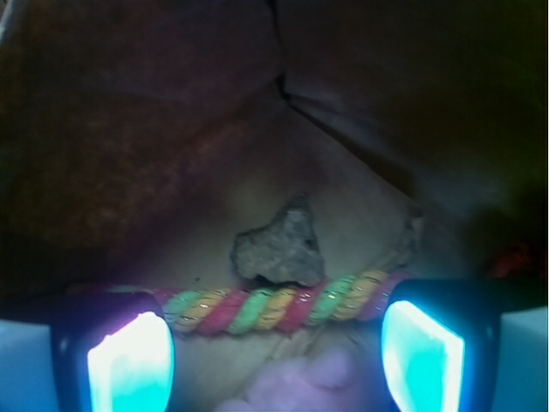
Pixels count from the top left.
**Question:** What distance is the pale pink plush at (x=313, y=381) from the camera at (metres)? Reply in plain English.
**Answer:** It's roughly 0.090 metres from the lens.

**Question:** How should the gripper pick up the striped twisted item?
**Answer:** Close the fingers gently around its middle so it isn't crushed, then lift it slowly.

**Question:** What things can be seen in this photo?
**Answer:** A grey rock, a multicoloured twisted rope-like item, a pale pink fuzzy object, a brown paper-like surface and two lit gripper fingers.

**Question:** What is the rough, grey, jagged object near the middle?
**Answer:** A rock

